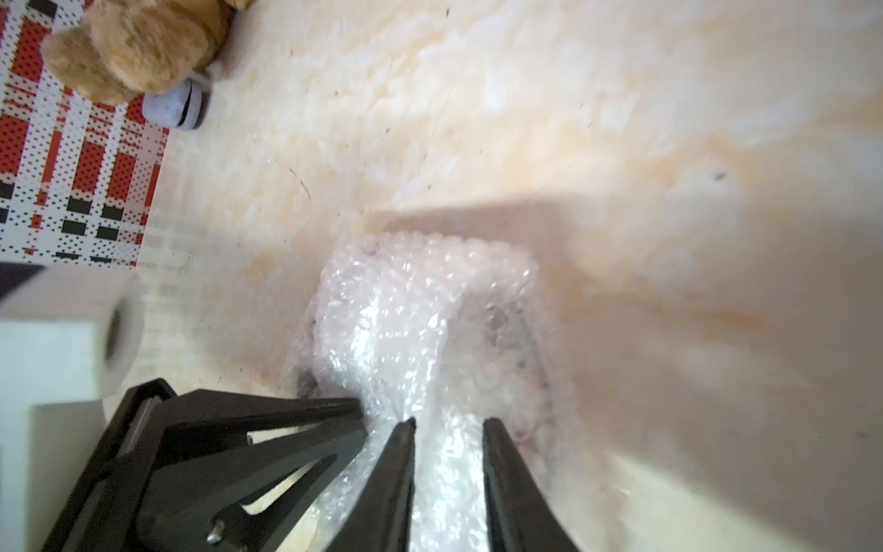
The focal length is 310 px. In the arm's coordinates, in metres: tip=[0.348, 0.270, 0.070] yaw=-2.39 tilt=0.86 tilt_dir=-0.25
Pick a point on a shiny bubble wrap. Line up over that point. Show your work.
Shiny bubble wrap: at (430, 326)
Going straight down, the gripper lands at: (478, 432)
Offset right in the image ≈ -0.014 m
Offset up in the image ≈ 0.035 m
Image right, in the arm's axes = (cos(yaw), sin(yaw)) = (cos(-2.39), sin(-2.39)) = (-0.731, -0.683)
Image up, in the arm's axes = (-sin(yaw), cos(yaw)) = (0.683, -0.731)
Move = offset right · image right + offset up · image up = -0.014 · (-0.731, -0.683) + 0.035 · (0.683, -0.731) = (0.034, -0.016) m
Target = tip + move = (0.348, 0.270) + (0.034, -0.016) = (0.382, 0.254) m
Distance to move = √(0.034² + (-0.016)²) = 0.038 m
Lined up before moving (within 0.02 m)? 0.038 ≥ 0.02, so no
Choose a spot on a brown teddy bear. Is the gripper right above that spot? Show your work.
Brown teddy bear: at (136, 47)
Going straight down, the gripper lands at: (478, 432)
Offset right in the image ≈ -0.307 m
Offset up in the image ≈ 0.278 m
Image right, in the arm's axes = (cos(yaw), sin(yaw)) = (cos(-2.39), sin(-2.39)) = (-0.731, -0.683)
Image up, in the arm's axes = (-sin(yaw), cos(yaw)) = (0.683, -0.731)
Move = offset right · image right + offset up · image up = -0.307 · (-0.731, -0.683) + 0.278 · (0.683, -0.731) = (0.414, 0.006) m
Target = tip + move = (0.348, 0.270) + (0.414, 0.006) = (0.762, 0.276) m
Distance to move = √(0.414² + 0.006²) = 0.414 m
Lined up (within 0.02 m)? 0.414 ≥ 0.02, so no
